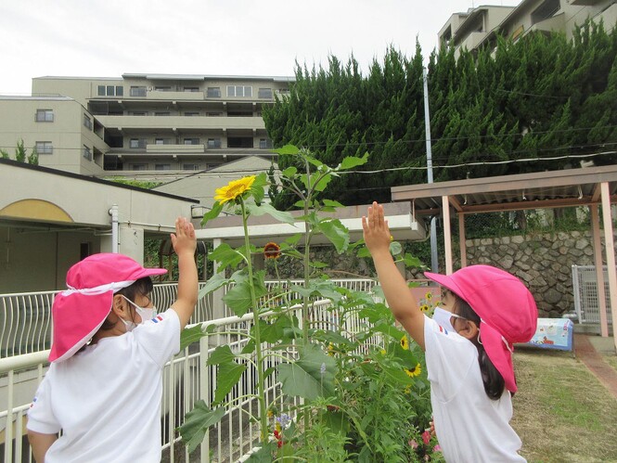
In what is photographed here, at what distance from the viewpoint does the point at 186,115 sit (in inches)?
1452

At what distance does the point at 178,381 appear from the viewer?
2.27 m

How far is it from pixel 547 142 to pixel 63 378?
12862 millimetres

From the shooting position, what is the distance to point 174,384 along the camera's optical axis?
83.2 inches

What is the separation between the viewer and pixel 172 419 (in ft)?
6.61

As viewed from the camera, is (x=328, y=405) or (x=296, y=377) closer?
(x=296, y=377)

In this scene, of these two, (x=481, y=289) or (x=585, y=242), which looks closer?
(x=481, y=289)

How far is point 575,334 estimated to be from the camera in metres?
8.01

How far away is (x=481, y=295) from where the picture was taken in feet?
4.20

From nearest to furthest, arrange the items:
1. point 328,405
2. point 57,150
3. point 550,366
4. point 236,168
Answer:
point 328,405 < point 550,366 < point 236,168 < point 57,150

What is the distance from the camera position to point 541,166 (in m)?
11.6

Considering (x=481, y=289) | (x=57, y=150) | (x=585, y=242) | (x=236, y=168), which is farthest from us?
(x=57, y=150)

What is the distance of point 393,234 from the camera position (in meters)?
9.25

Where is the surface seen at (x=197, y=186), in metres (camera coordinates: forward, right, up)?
(22.33, -6.04, 2.47)

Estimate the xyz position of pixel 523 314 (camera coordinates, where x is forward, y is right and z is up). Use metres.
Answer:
(1.24, 0.65, -0.25)

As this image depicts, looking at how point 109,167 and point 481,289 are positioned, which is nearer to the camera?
point 481,289

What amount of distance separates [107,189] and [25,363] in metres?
8.82

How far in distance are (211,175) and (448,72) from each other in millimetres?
13518

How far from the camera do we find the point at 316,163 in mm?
1621

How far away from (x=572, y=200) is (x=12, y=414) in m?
8.83

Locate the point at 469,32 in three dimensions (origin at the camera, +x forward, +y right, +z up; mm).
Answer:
(32250, 12654, 15636)

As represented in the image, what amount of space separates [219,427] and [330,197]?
1130cm

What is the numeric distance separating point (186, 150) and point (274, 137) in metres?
21.3
